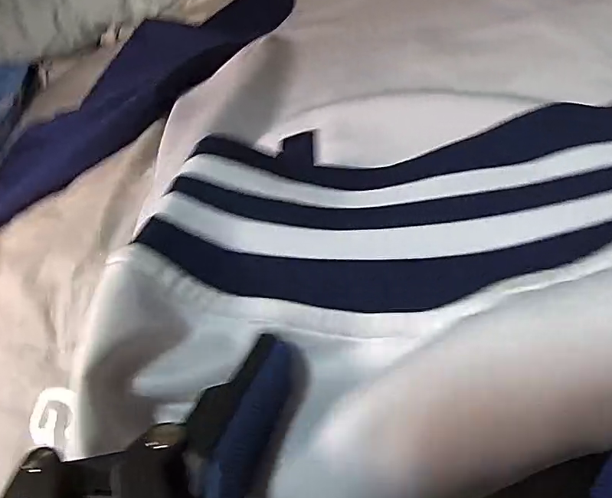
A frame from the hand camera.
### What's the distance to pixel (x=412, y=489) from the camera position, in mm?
Close to 77 millimeters.

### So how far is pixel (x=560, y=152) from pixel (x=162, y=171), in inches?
Just about 7 inches.

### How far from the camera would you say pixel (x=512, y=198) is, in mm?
About 121 millimeters from the camera.

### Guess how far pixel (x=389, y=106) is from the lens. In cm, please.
Depth: 20 centimeters.

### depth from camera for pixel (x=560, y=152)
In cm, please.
I'd estimate 13 centimeters.

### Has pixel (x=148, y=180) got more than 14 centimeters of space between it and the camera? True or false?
True

